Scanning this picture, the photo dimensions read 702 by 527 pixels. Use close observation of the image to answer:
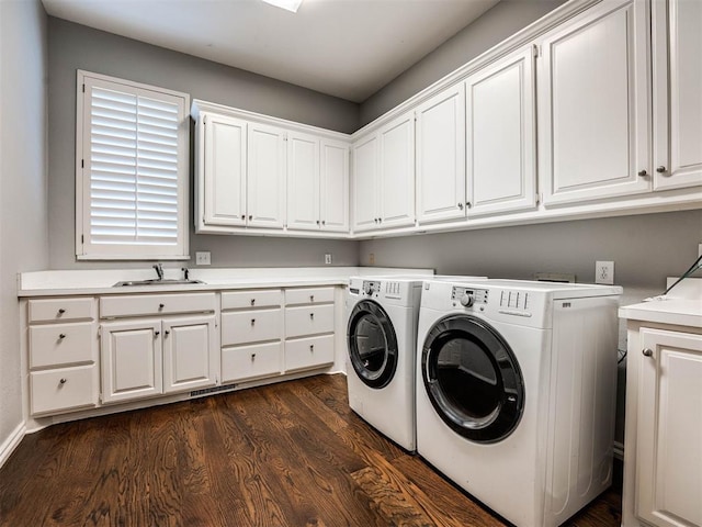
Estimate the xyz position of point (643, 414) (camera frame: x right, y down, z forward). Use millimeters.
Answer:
(1029, 531, 1196)

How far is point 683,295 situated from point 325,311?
2.27 meters

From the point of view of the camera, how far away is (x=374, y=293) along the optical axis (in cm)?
204

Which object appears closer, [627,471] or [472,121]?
[627,471]

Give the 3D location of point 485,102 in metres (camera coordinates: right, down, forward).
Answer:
(0.80, -0.96, 2.02)

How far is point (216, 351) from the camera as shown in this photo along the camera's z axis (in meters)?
2.54

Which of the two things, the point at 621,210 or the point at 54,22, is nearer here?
the point at 621,210

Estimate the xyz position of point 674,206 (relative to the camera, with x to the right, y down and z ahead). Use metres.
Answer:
(1.34, -0.23, 1.41)

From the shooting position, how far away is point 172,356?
7.80 feet

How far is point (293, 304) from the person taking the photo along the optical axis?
2836 mm

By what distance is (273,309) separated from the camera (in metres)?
2.75

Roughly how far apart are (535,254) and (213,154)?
2448 millimetres

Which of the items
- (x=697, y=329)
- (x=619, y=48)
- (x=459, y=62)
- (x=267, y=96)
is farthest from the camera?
(x=267, y=96)

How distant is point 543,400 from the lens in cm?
123

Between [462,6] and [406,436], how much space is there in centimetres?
279

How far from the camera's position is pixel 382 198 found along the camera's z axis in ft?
9.65

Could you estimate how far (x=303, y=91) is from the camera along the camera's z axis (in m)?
3.49

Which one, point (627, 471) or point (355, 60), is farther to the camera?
point (355, 60)

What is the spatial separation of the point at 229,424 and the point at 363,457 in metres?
0.90

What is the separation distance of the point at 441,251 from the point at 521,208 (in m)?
0.95

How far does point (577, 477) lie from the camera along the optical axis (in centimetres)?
136

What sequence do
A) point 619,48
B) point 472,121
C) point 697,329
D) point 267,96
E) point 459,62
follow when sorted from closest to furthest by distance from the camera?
point 697,329, point 619,48, point 472,121, point 459,62, point 267,96

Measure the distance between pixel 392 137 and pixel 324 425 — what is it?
7.28 ft
